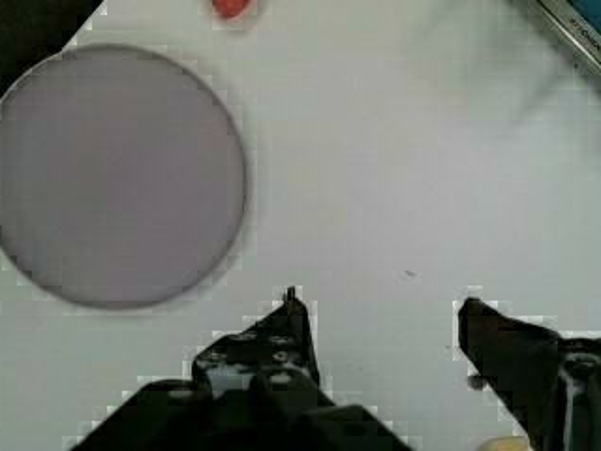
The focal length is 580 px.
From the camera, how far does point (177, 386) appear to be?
104 mm

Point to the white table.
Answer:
(391, 141)

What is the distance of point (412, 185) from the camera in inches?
21.37

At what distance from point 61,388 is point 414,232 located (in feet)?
1.161

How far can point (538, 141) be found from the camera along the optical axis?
1.808 feet

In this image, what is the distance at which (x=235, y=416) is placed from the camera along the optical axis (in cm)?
10.7

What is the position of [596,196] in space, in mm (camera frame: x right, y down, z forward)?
(276, -27, 557)

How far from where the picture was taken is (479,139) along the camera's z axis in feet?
1.793

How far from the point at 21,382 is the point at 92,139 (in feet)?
0.757

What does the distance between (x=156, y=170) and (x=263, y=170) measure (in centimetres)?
9.8

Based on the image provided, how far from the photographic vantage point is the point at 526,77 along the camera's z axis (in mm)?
547

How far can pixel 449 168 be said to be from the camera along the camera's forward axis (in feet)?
1.789

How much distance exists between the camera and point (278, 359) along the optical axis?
0.123 meters

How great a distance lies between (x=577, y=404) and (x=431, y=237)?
0.432m

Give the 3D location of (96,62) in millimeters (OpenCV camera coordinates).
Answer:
(-172, -137, 481)
